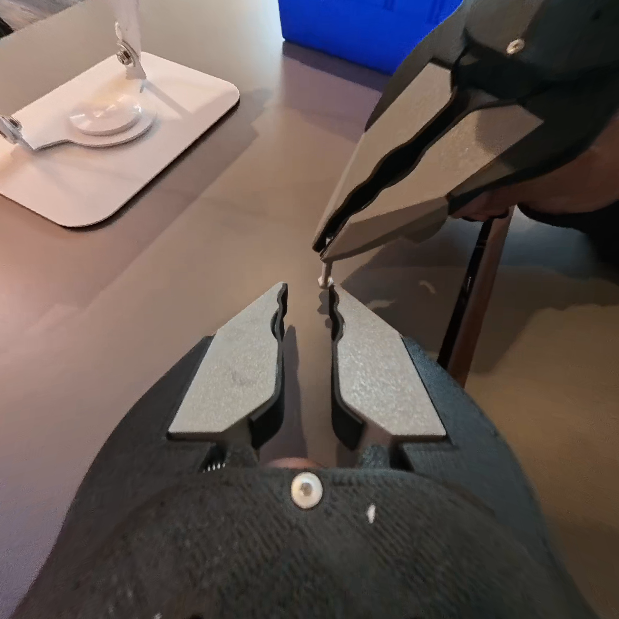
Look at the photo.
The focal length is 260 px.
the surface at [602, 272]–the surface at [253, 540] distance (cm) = 29.7
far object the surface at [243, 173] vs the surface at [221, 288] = surface at [243, 173]
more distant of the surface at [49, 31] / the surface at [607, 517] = surface at [49, 31]
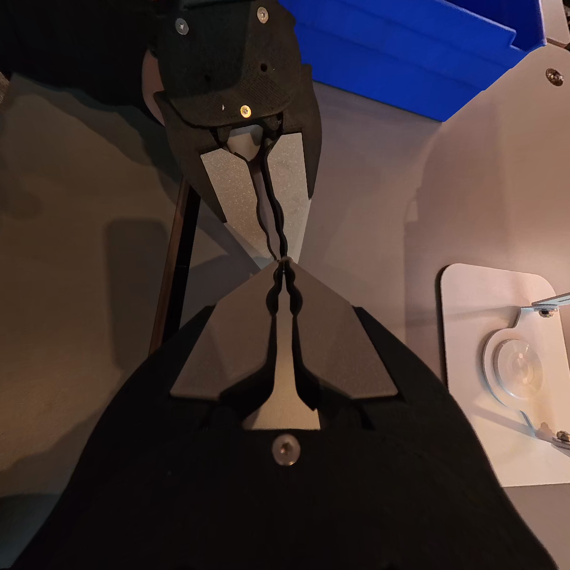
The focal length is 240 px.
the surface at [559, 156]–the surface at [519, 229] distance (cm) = 16.6
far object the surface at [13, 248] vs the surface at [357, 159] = surface at [357, 159]
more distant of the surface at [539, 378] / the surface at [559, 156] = surface at [559, 156]
